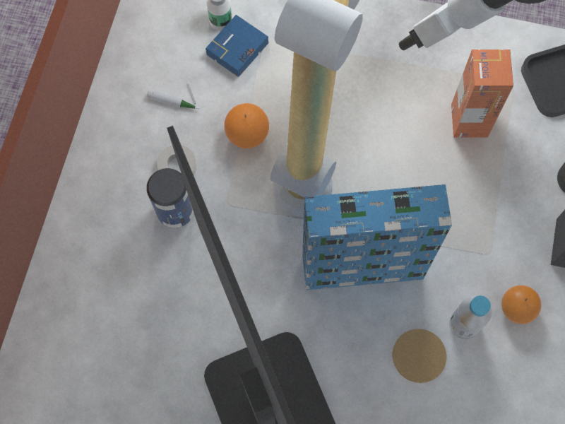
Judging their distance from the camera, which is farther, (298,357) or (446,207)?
(298,357)

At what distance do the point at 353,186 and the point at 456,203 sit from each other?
182 millimetres

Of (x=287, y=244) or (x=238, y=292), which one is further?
(x=287, y=244)

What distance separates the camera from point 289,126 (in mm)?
1337

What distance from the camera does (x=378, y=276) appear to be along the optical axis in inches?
58.35

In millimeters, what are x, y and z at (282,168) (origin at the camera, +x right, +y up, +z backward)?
(1, 71, -1465)

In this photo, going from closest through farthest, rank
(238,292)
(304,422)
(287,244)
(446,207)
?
(238,292) < (446,207) < (304,422) < (287,244)

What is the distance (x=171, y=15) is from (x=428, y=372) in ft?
2.667

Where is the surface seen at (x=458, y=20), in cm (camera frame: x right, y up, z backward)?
(22.2, 24.1, -113.4)

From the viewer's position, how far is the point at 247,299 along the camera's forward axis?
1520mm

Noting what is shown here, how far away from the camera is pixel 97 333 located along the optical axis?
1.504 metres

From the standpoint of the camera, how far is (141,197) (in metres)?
1.583

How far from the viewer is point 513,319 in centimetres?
146.8

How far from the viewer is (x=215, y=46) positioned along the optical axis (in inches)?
64.94

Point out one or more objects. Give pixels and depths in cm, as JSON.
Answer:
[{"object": "coaster", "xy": [419, 355], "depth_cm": 148.2}, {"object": "box", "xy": [373, 235], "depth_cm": 126.4}]

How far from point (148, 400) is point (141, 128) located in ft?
1.596

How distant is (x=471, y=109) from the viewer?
1502mm

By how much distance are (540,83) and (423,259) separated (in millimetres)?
465
